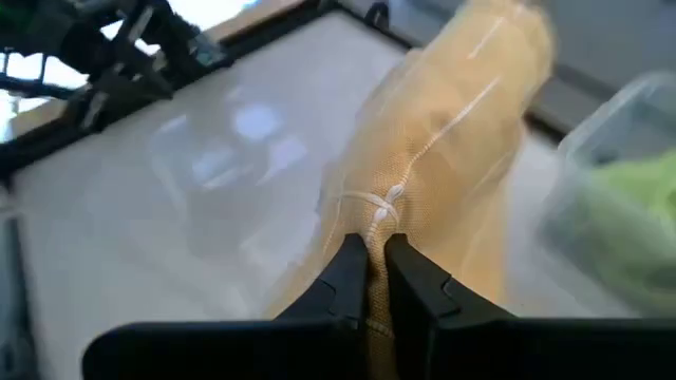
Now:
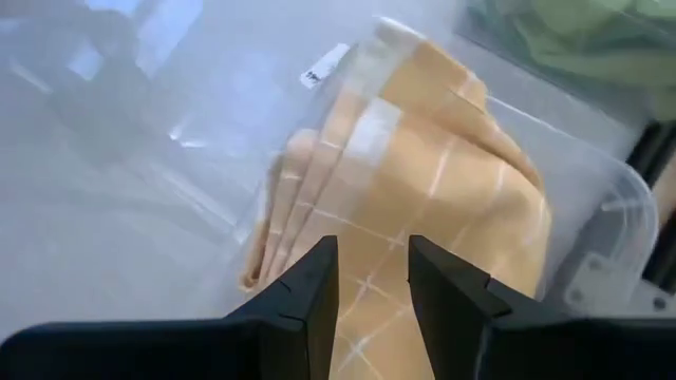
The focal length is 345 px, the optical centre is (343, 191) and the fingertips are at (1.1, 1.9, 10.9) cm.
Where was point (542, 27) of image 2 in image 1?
[610, 254]
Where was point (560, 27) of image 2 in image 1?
[626, 258]
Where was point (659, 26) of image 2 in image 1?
out of view
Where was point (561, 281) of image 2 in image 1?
out of view
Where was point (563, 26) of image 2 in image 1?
[629, 258]
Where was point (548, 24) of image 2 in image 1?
[616, 253]
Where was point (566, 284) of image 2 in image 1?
out of view
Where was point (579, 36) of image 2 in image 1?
[643, 270]
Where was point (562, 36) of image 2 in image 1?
[629, 265]
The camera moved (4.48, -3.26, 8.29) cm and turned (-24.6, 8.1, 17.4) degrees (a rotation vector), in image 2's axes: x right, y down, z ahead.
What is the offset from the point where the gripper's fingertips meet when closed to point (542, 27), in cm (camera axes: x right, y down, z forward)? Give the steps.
In image 1: (610, 254)
Lens distortion: small
Corrected for the turn = (610, 254) rotated by (24.6, -8.1, -17.4) degrees = (537, 32)
Disparity in x = 537 − 542 = -5 px, too small to triangulate
Depth by eye ≈ 27.5 cm
Right of the camera ≈ 16.1 cm
Down from the camera ≈ -13.2 cm
Offset = (right, down, depth) − fingertips = (16.1, -13.2, 27.5) − (1.1, 1.9, 10.9) = (15.0, -15.1, 16.6) cm
Is that point where the fingertips would close? no
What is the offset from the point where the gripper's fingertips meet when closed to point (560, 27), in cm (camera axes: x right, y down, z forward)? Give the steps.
In image 1: (626, 258)
Lens distortion: small
Corrected for the turn = (626, 258) rotated by (24.6, -8.1, -17.4) degrees = (551, 32)
Disparity in x = 551 − 560 = -9 px, too small to triangulate
Depth by eye ≈ 26.3 cm
Right of the camera ≈ 16.8 cm
Down from the camera ≈ -12.7 cm
Offset = (right, down, depth) − fingertips = (16.8, -12.7, 26.3) − (1.1, 1.9, 10.9) = (15.7, -14.6, 15.4) cm
Is that point where the fingertips would close? no
